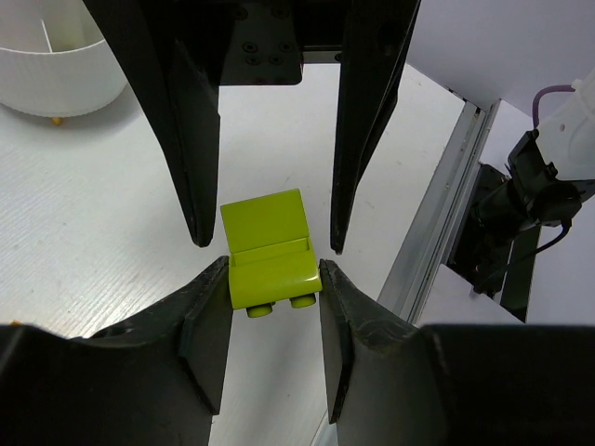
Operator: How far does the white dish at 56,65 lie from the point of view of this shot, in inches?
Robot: 12 in.
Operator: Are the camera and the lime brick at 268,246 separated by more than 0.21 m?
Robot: No.
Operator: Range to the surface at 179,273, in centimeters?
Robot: 34 cm.
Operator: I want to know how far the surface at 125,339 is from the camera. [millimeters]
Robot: 67 mm.
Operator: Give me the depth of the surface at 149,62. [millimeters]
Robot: 113 mm.
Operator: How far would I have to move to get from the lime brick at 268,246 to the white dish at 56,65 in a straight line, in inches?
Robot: 11 in.
